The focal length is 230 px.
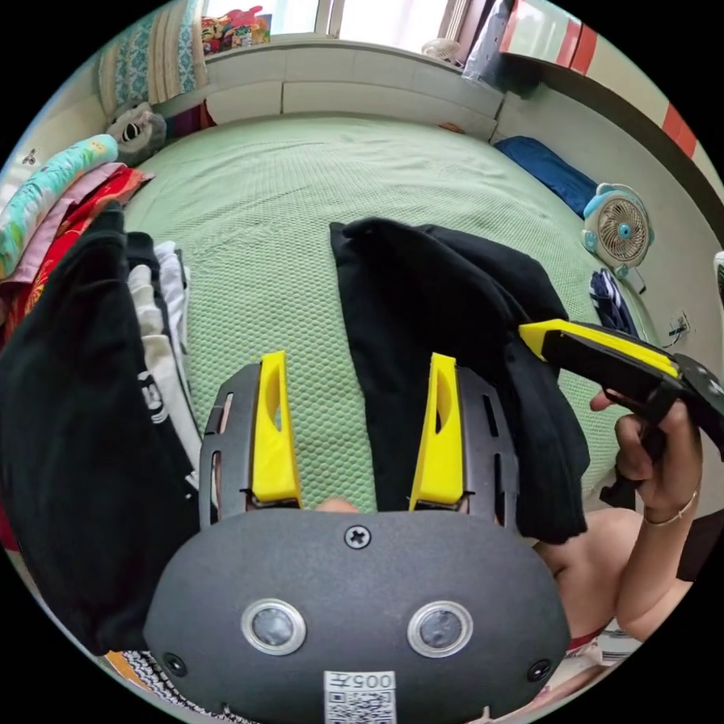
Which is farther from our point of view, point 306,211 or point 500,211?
point 500,211

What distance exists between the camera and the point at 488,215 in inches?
19.14

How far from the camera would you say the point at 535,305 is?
28.5 centimetres

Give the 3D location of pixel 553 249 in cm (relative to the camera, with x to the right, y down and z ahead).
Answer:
(57.7, -34.3, 49.0)

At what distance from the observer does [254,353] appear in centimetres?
26.4

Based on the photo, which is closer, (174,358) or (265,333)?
(174,358)

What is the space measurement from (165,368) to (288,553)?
0.201 m

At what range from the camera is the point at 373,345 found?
28.9 centimetres

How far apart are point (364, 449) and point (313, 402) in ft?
0.259

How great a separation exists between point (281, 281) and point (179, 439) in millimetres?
245

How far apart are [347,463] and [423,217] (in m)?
0.484

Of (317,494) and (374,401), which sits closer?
(317,494)

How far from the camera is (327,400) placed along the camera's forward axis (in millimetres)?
260

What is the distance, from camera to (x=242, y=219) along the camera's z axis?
36.1cm

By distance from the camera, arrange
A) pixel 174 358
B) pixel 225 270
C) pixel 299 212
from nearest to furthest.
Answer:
pixel 174 358 < pixel 225 270 < pixel 299 212

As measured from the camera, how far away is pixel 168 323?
18.7 centimetres

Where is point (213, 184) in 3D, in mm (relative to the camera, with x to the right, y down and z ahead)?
(-413, -494, 436)

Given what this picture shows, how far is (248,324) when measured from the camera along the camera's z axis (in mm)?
277

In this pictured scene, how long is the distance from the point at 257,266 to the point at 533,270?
0.442 m

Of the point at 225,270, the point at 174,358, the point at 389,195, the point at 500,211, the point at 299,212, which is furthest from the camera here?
the point at 500,211

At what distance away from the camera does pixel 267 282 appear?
306 mm

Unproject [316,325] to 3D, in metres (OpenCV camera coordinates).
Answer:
(-0.059, -0.048, 0.290)

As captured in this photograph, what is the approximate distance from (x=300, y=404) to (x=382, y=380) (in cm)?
10.1
